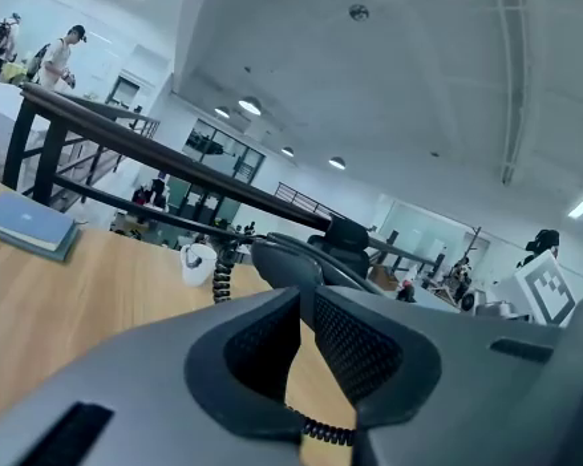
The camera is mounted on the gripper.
Q: the depth at point [474, 141], in metres?
A: 2.68
Q: Please give distance of point [148, 195] from point [361, 125]. (in metres)
A: 6.59
Q: For this image, determine the depth of point [312, 31]. (in metres)
A: 2.05
Q: If I'm looking through this camera, how far away is point [343, 37], in metres?
A: 1.99
Q: I'd like the distance from the camera to point [152, 106]. (in metres)
A: 3.38
Q: Estimate the distance from the camera to point [361, 125]. (in metres)
A: 4.04
Q: Depth-wise, which is further back, point [333, 130] or point [148, 195]?
A: point [148, 195]
Q: Give the 3D distance separating point [312, 31] and point [333, 130]. (in metres)
A: 2.92
